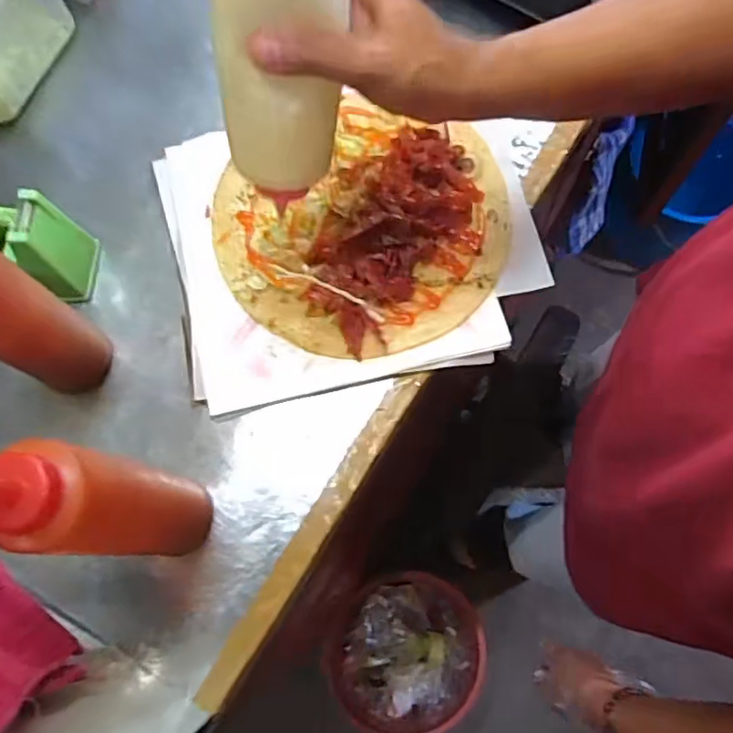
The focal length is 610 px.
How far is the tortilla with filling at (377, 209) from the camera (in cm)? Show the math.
Edge pixels: (210, 226), (510, 226)
Actual size ≈ 25.9 cm
Size in the image = 510 - 210 = 300 px
Depth = focal length * actual size / size in the image = 610 * 25.9 / 300 = 52.7 cm
